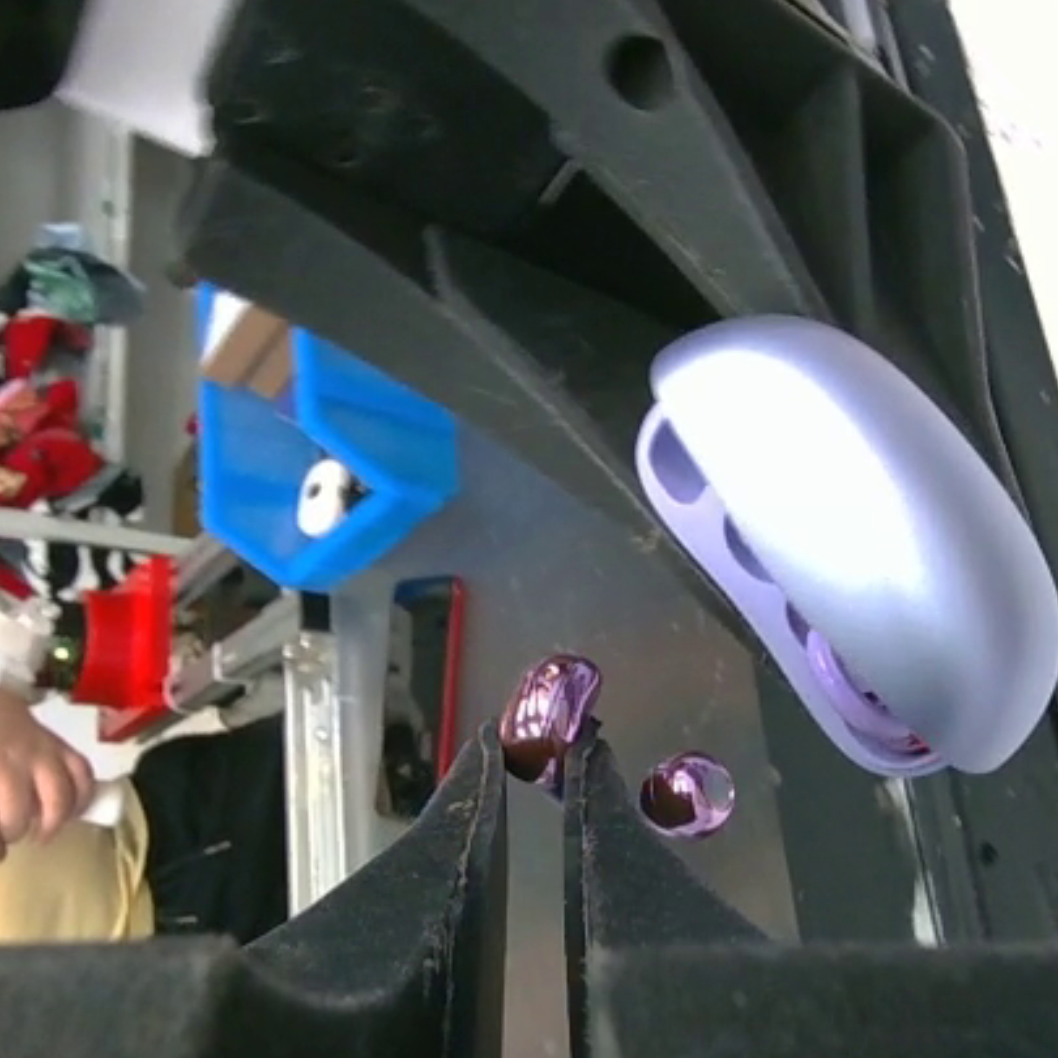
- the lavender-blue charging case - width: 0.058 m
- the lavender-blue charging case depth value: 0.108 m
